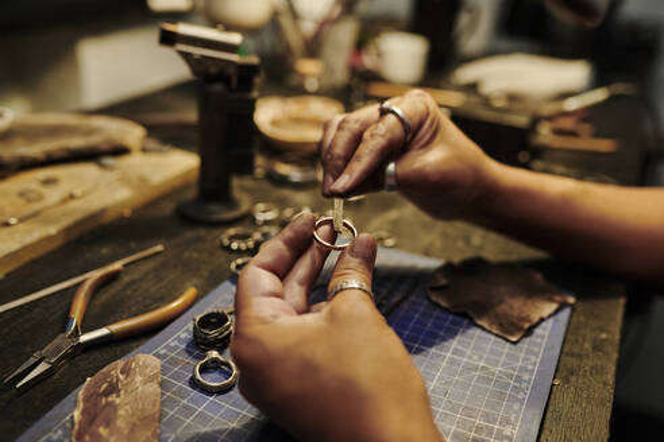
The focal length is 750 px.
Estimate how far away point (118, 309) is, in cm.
42.1
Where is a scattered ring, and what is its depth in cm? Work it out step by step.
Position in the image: (220, 364)
Endpoints: (195, 368), (238, 376)
Apparent span = √((238 - 195)² + (376 - 368)²) = 44 px
Actual span ≈ 2.2 cm
Depth = focal length · actual span / apparent span = 750 · 2.2 / 44 = 37.5 cm
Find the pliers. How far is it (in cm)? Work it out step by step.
Position in the image: (101, 334)
Endpoints: (4, 380), (195, 289)
Apparent span = √((195 - 4)² + (380 - 289)²) = 212 px
Actual span ≈ 10.8 cm
Depth = focal length · actual span / apparent span = 750 · 10.8 / 212 = 38.2 cm
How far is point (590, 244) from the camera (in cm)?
48.7
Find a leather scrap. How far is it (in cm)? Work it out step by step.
Position in the image: (497, 295)
Endpoints: (429, 283), (572, 303)
Apparent span = √((572 - 429)² + (303 - 283)²) = 144 px
Actual span ≈ 8.7 cm
Depth = focal length · actual span / apparent span = 750 · 8.7 / 144 = 45.3 cm
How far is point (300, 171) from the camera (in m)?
0.599
